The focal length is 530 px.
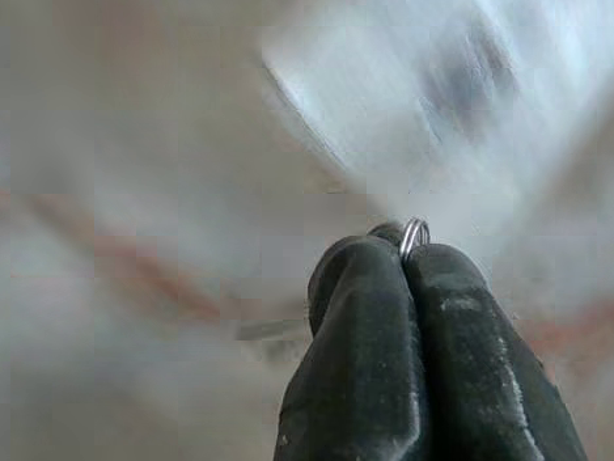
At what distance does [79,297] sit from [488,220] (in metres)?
0.127

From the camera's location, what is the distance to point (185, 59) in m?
0.134

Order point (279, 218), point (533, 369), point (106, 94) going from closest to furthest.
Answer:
point (533, 369) → point (106, 94) → point (279, 218)

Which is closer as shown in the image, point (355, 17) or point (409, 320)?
point (409, 320)

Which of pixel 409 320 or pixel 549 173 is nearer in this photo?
pixel 409 320

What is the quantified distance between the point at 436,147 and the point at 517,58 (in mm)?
35

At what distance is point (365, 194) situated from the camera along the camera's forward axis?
0.518 ft

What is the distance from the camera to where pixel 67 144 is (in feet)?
0.448

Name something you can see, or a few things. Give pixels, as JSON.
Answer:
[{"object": "small silver key ring", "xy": [413, 237]}]

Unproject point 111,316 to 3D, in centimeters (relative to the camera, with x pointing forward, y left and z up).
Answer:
(15.4, 5.5, -2.4)

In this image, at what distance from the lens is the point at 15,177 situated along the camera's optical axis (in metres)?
0.137

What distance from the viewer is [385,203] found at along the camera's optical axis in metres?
0.161

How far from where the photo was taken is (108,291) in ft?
0.495

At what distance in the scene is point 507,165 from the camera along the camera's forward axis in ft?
0.547

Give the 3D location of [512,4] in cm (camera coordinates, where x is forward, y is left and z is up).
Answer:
(14.9, -5.9, 6.4)

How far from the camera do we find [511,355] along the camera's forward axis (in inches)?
2.32

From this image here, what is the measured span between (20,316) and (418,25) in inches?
5.28

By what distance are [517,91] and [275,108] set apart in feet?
0.245
